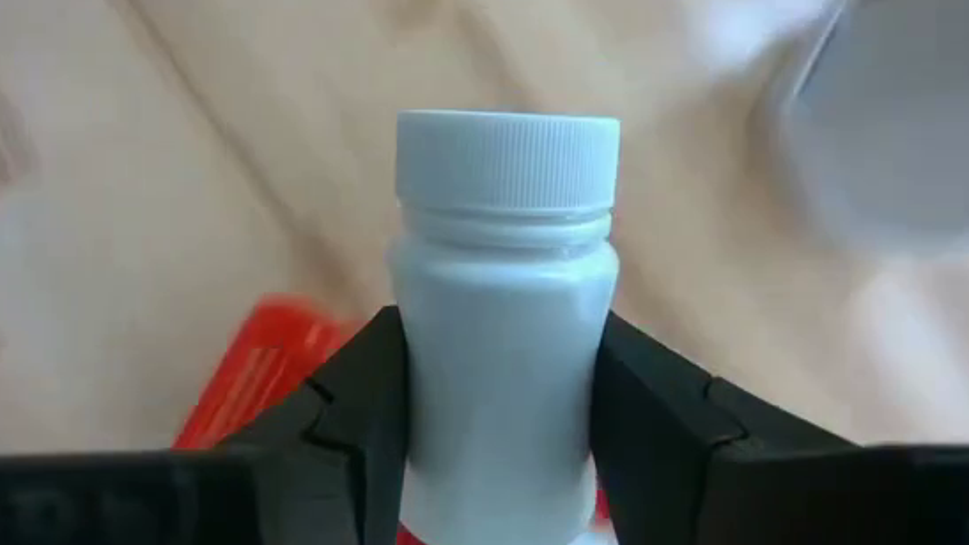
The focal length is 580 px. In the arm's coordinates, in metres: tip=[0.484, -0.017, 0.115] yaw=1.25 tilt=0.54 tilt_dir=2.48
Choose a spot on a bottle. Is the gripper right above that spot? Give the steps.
Bottle: pixel (502, 259)
Going straight down, the gripper lands at: (503, 339)
Offset right in the picture: about -0.009 m
Offset up in the picture: about 0.012 m
Picture right, in the arm's axes = (cos(yaw), sin(yaw)) = (cos(1.25), sin(1.25)) = (0.315, 0.949)
Picture up, in the arm's axes = (-sin(yaw), cos(yaw)) = (-0.949, 0.315)
Move = offset right * picture right + offset up * picture up = -0.009 * (0.315, 0.949) + 0.012 * (-0.949, 0.315) = (-0.014, -0.005) m
Goal = tip + move = (0.484, -0.017) + (-0.014, -0.005) = (0.470, -0.022) m
Length of the move = sqrt((-0.014)^2 + (-0.005)^2) = 0.015 m
Lined up (within 0.02 m)? 0.015 < 0.02, so yes
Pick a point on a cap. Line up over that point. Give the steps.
Cap: pixel (486, 161)
Going straight down, the gripper lands at: (503, 339)
Offset right in the picture: about -0.012 m
Offset up in the picture: about 0.023 m
Picture right, in the arm's axes = (cos(yaw), sin(yaw)) = (cos(1.25), sin(1.25)) = (0.315, 0.949)
Picture up, in the arm's axes = (-sin(yaw), cos(yaw)) = (-0.949, 0.315)
Move = offset right * picture right + offset up * picture up = -0.012 * (0.315, 0.949) + 0.023 * (-0.949, 0.315) = (-0.026, -0.004) m
Goal = tip + move = (0.484, -0.017) + (-0.026, -0.004) = (0.458, -0.021) m
Length of the move = sqrt((-0.026)^2 + (-0.004)^2) = 0.026 m
Already lined up (within 0.02 m)? 0.026 >= 0.02, so no
